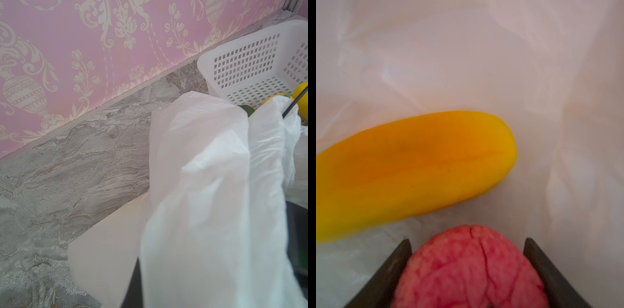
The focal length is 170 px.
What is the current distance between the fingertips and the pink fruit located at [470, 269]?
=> It measures 1.3 inches.
